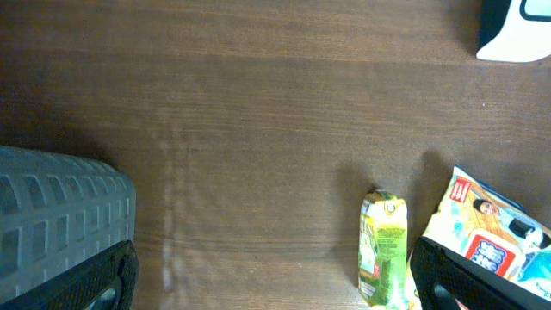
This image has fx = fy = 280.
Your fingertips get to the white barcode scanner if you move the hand 0.288 m to the right, 0.061 m up and 0.298 m forward.
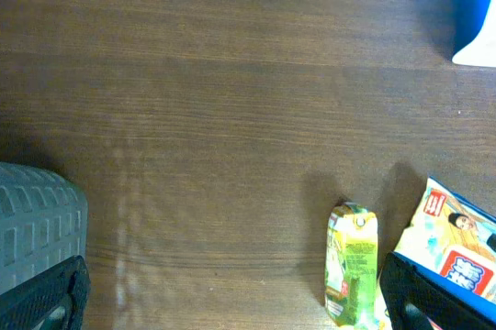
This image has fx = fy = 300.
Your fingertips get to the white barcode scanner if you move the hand 0.295 m to the right, 0.050 m up and 0.301 m forward.
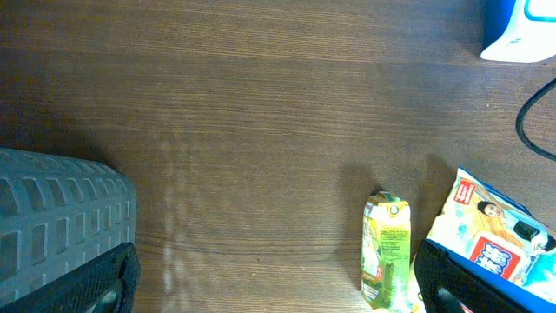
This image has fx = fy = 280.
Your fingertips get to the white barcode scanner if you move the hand 0.284 m to the right, 0.070 m up and 0.296 m forward.
